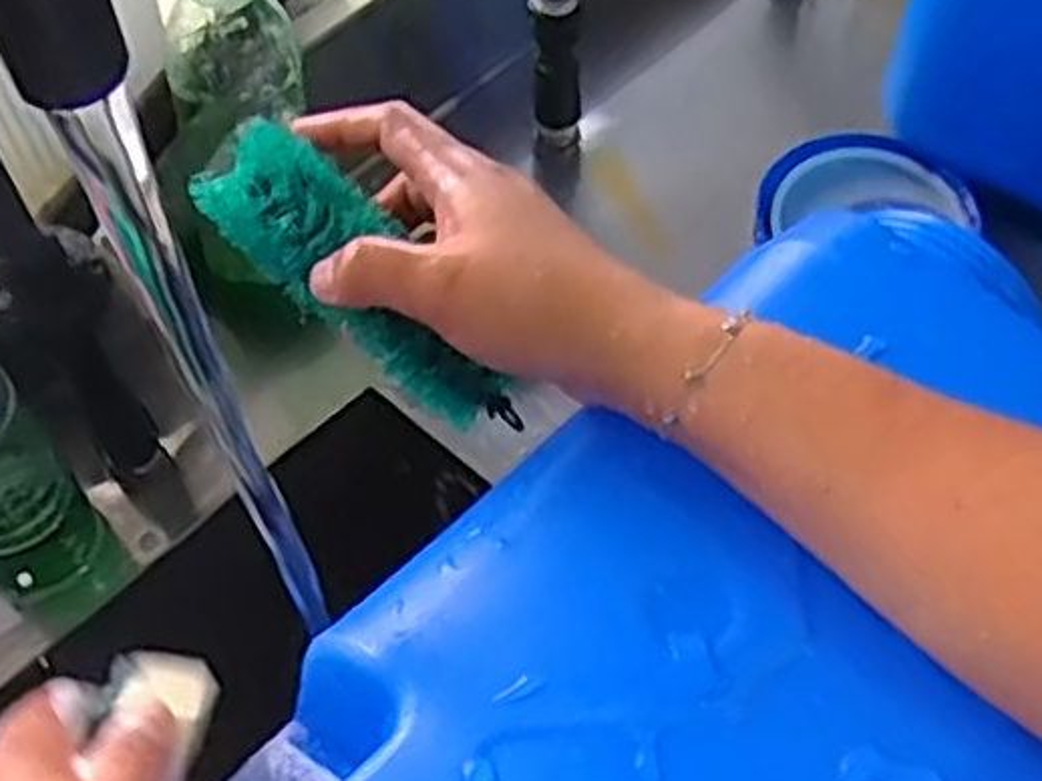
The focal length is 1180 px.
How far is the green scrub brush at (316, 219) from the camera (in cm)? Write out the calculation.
Opposite edges: (227, 157), (522, 427)
True size across the line of sight: about 13.7 cm
Size in pixels = sqrt((522 - 227)^2 + (427 - 157)^2) = 400 px
Distance from the camera = focal length * true size / size in pixels = 1180 * 13.7 / 400 = 40.4 cm
